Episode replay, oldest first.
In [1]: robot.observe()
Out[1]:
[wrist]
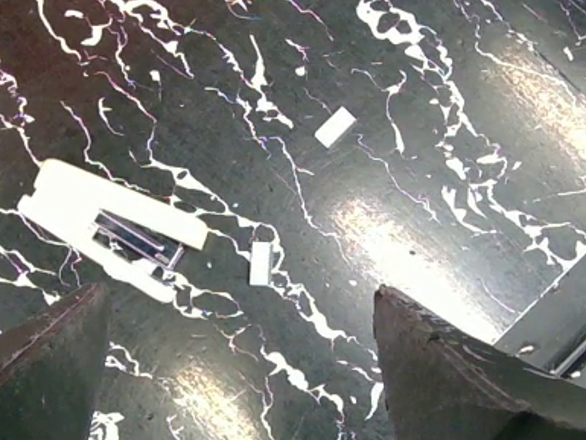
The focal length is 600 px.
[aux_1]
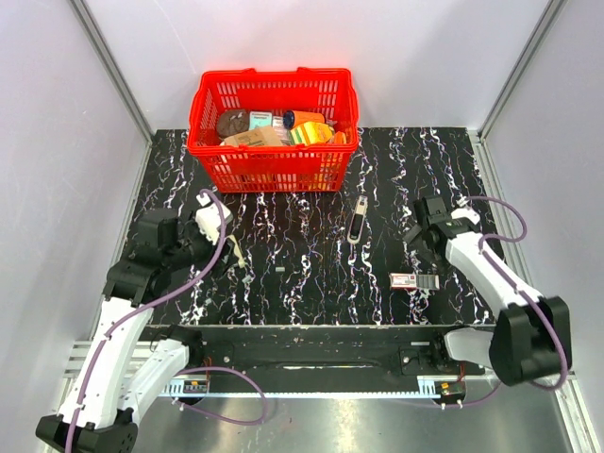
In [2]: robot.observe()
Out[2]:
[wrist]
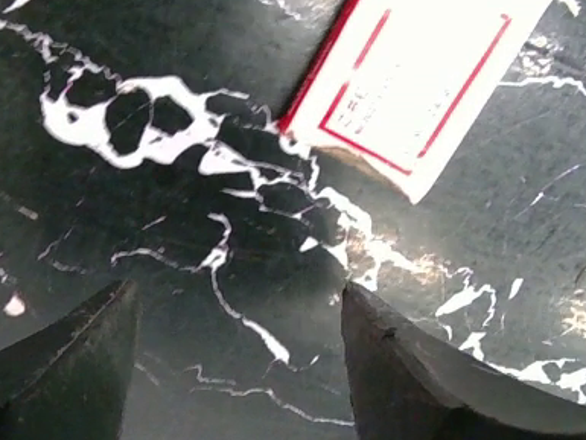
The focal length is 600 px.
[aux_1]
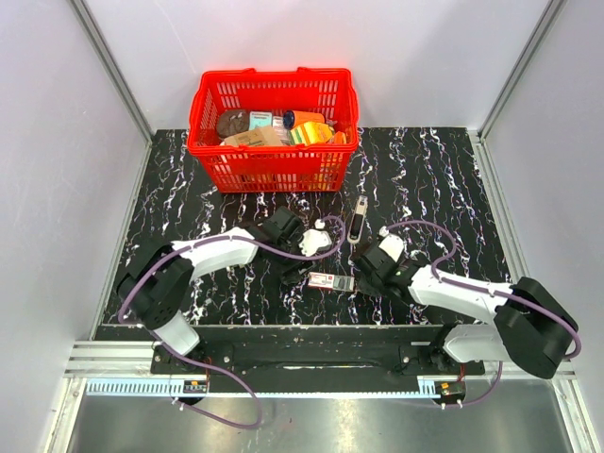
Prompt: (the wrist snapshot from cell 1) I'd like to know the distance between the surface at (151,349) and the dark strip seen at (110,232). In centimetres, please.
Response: About 7 cm

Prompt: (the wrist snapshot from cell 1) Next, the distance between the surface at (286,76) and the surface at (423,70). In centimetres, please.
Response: About 8 cm

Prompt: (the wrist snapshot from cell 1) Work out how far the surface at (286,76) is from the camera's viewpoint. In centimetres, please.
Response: About 37 cm

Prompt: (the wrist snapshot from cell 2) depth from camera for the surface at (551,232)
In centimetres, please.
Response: About 17 cm

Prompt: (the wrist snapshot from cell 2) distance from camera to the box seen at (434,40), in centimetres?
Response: About 14 cm

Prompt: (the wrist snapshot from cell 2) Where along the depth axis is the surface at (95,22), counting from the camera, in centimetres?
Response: About 14 cm

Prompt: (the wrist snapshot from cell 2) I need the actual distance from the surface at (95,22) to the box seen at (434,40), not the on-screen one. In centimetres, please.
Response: About 8 cm

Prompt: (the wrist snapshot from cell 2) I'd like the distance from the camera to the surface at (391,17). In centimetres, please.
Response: About 13 cm

